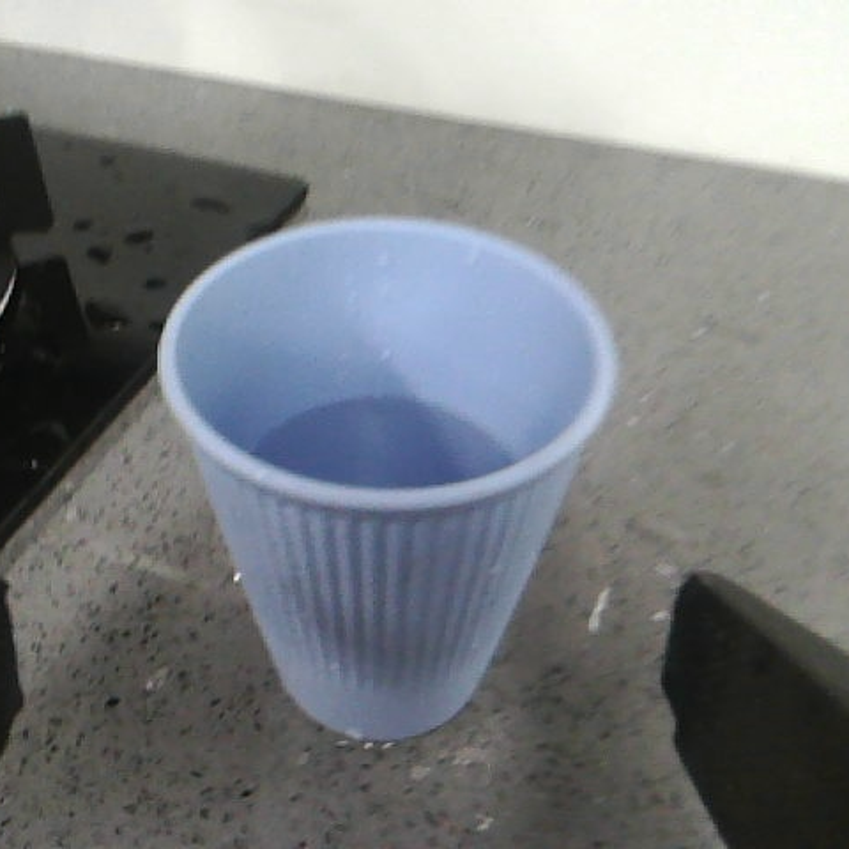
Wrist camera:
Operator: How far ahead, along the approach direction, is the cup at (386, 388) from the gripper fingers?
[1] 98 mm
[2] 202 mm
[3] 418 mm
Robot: [1]
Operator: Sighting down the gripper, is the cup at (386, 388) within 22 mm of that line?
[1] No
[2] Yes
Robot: [2]
